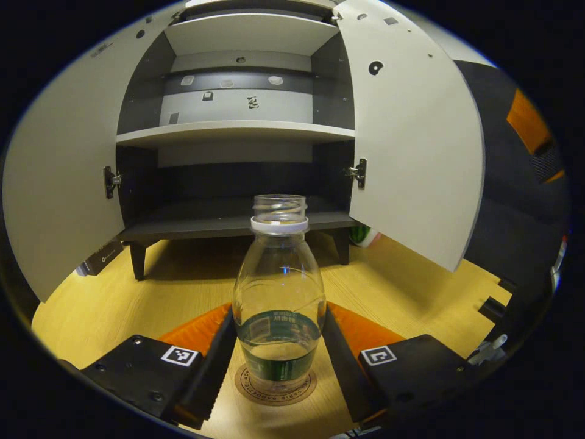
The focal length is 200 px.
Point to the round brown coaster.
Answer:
[250, 388]

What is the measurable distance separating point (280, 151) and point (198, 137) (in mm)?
274

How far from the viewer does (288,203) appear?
3.96 inches

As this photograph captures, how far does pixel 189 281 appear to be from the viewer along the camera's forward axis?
34.0cm

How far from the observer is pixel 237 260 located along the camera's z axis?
17.37 inches

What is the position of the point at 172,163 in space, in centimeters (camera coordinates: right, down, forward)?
(-34.6, -18.7, 46.7)

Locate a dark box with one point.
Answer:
[100,259]

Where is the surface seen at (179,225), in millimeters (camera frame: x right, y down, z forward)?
(-209, 13, 317)

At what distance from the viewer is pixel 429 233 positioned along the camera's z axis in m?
0.215

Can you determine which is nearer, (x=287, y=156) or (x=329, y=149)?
(x=329, y=149)

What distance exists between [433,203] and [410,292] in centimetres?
24.5

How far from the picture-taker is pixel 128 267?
33.8 centimetres

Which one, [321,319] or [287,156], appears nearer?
[321,319]

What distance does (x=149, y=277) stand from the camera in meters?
0.325

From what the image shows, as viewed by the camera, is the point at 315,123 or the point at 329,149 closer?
the point at 329,149

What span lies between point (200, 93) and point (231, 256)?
22.14 inches

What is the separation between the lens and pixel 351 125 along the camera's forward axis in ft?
1.197

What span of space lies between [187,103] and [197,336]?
649mm

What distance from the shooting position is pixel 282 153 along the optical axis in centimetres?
56.1

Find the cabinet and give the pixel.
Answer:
(237, 131)
